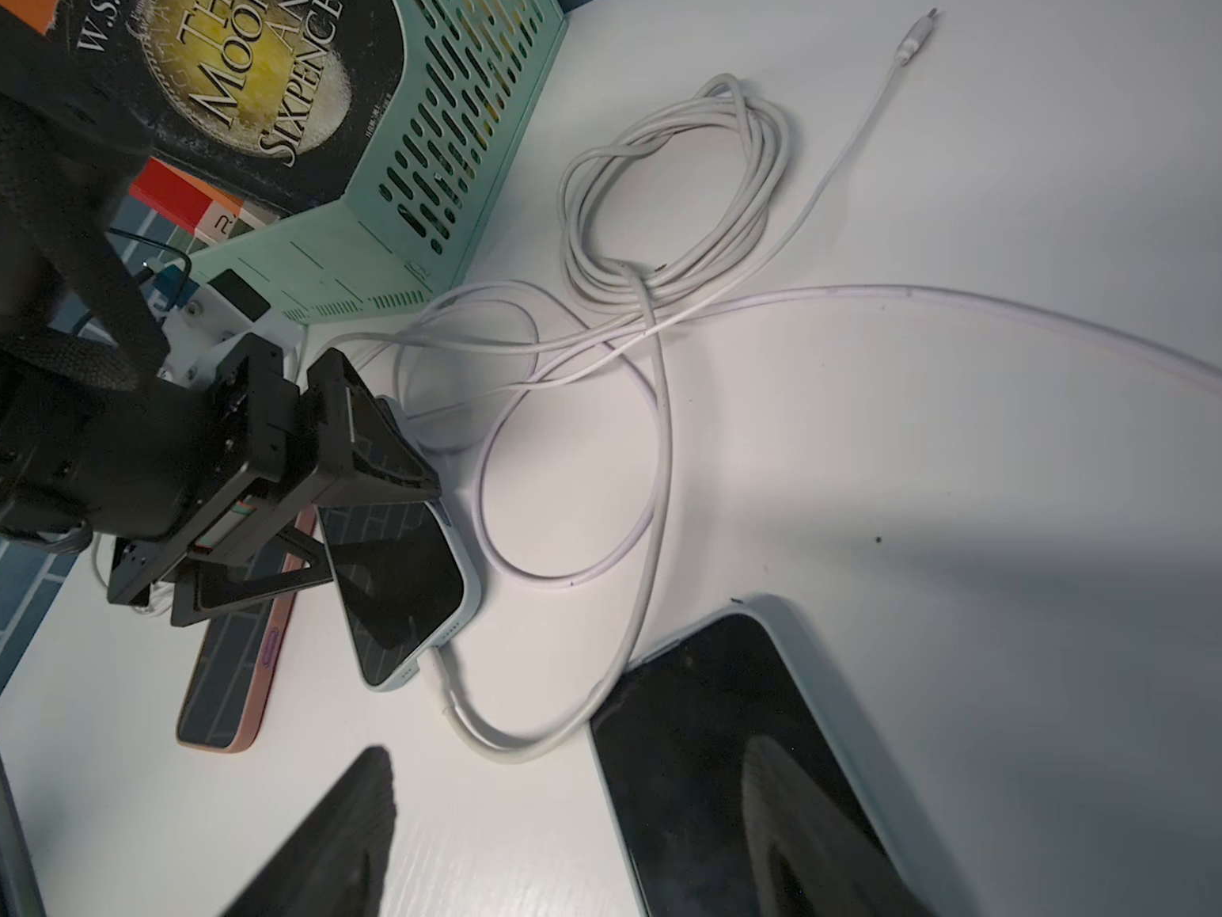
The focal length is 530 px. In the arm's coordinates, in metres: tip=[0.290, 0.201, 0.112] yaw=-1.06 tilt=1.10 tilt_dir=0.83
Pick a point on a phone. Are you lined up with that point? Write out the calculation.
Phone: pixel (407, 578)
Where the gripper would land if lowered straight down: (712, 779)
Error right in the image ~ -0.139 m
Error up in the image ~ 0.081 m
Image right, in the arm's axes = (cos(yaw), sin(yaw)) = (cos(-1.06), sin(-1.06)) = (0.489, -0.872)
Image up, in the arm's axes = (-sin(yaw), cos(yaw)) = (0.872, 0.489)
Move = error right * image right + error up * image up = -0.139 * (0.489, -0.872) + 0.081 * (0.872, 0.489) = (0.003, 0.161) m
Goal = tip + move = (0.290, 0.201) + (0.003, 0.161) = (0.293, 0.362) m
Length of the move = sqrt(0.003**2 + 0.161**2) = 0.161 m
Lined up (within 0.02 m)? 0.161 >= 0.02, so no
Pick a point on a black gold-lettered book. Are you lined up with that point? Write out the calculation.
Black gold-lettered book: pixel (254, 60)
Where the gripper would land if lowered straight down: (712, 779)
Error right in the image ~ -0.178 m
Error up in the image ~ 0.343 m
Image right, in the arm's axes = (cos(yaw), sin(yaw)) = (cos(-1.06), sin(-1.06)) = (0.489, -0.872)
Image up, in the arm's axes = (-sin(yaw), cos(yaw)) = (0.872, 0.489)
Move = error right * image right + error up * image up = -0.178 * (0.489, -0.872) + 0.343 * (0.872, 0.489) = (0.212, 0.323) m
Goal = tip + move = (0.290, 0.201) + (0.212, 0.323) = (0.502, 0.524) m
Length of the move = sqrt(0.212**2 + 0.323**2) = 0.386 m
Lined up (within 0.02 m)? 0.386 >= 0.02, so no
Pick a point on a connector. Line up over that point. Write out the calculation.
Connector: pixel (924, 24)
Where the gripper would land if lowered straight down: (712, 779)
Error right in the image ~ 0.140 m
Error up in the image ~ 0.278 m
Image right, in the arm's axes = (cos(yaw), sin(yaw)) = (cos(-1.06), sin(-1.06)) = (0.489, -0.872)
Image up, in the arm's axes = (-sin(yaw), cos(yaw)) = (0.872, 0.489)
Move = error right * image right + error up * image up = 0.140 * (0.489, -0.872) + 0.278 * (0.872, 0.489) = (0.311, 0.014) m
Goal = tip + move = (0.290, 0.201) + (0.311, 0.014) = (0.601, 0.215) m
Length of the move = sqrt(0.311**2 + 0.014**2) = 0.311 m
Lined up already (within 0.02 m)? 0.311 >= 0.02, so no
